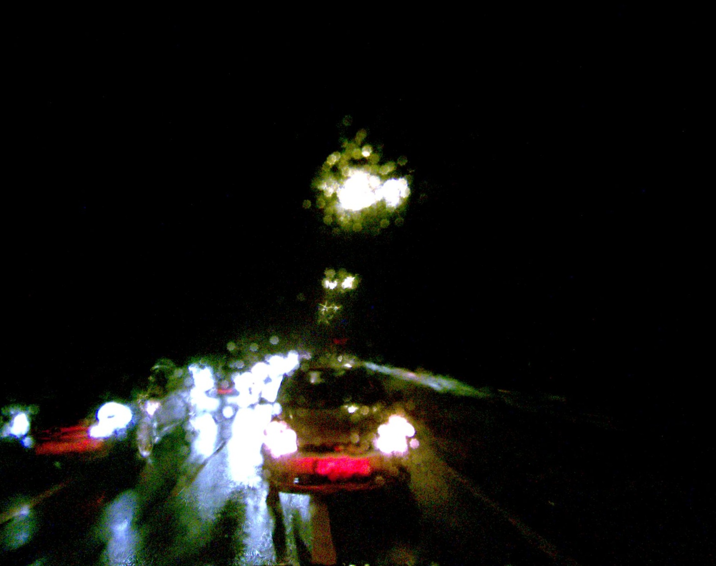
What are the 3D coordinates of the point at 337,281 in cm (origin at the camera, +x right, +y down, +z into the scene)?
(-264, -15, 5288)

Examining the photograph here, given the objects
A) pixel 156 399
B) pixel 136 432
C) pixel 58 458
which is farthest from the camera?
pixel 156 399

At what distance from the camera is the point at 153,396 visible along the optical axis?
6348 mm

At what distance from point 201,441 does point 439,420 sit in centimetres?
517

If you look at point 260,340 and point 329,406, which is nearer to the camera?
point 329,406

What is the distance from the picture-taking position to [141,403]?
5965 millimetres

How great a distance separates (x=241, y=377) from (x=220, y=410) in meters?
1.32

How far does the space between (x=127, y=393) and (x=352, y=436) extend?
6.34 meters

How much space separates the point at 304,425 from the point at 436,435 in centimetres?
428

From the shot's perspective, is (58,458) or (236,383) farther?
(236,383)

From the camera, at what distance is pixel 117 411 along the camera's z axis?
538 centimetres

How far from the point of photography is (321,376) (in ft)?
18.3

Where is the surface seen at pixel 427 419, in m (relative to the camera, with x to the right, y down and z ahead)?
(1.63, 3.12, 9.46)

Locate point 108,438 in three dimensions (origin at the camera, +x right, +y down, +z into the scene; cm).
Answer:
(-346, 212, 508)

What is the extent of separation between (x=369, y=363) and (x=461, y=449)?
708 inches

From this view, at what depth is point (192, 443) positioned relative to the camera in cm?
812

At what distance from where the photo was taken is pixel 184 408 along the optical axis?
309 inches

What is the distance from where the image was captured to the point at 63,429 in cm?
484

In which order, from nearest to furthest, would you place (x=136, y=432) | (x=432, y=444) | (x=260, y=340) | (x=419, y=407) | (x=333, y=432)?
(x=333, y=432), (x=136, y=432), (x=432, y=444), (x=419, y=407), (x=260, y=340)

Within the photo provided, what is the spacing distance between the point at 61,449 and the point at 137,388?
11.3 ft

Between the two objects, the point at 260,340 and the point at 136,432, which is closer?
the point at 136,432

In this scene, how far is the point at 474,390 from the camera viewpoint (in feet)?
32.4

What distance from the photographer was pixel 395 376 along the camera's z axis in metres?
16.7
